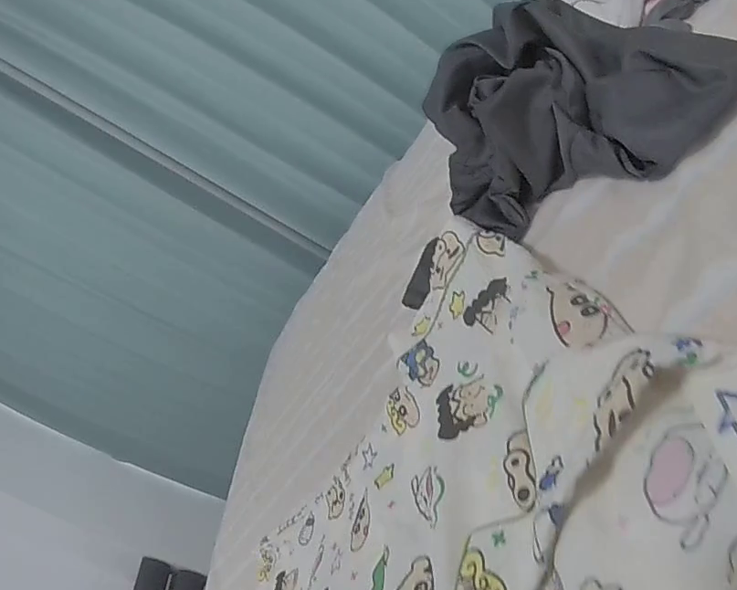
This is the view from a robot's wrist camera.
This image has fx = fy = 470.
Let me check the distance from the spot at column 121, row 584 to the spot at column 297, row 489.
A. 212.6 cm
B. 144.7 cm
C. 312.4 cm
A
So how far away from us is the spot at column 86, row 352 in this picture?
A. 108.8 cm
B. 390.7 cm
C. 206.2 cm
C
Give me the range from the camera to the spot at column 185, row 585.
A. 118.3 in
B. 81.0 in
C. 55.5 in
B
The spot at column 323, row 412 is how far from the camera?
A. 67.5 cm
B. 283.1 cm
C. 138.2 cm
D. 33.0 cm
A
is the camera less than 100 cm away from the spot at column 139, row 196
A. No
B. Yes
A
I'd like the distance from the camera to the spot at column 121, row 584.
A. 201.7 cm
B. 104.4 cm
A
